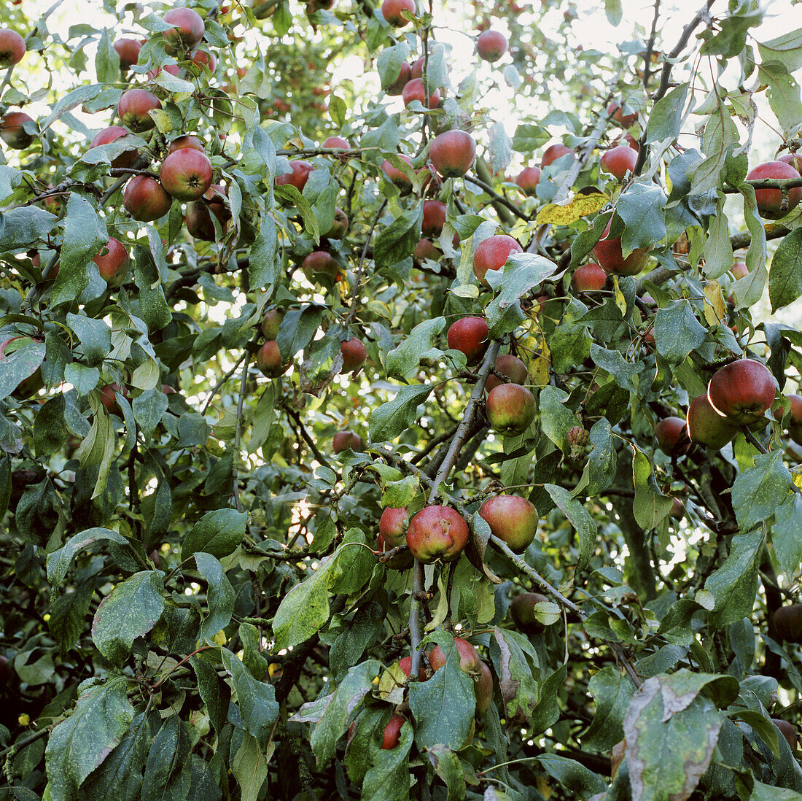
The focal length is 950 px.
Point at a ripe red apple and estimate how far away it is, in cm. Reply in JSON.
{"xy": [742, 392], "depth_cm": 95.8}
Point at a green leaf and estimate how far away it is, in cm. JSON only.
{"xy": [251, 699], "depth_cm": 84.8}
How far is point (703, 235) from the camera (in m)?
0.985
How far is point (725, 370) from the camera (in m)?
0.980
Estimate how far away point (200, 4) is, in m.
1.224
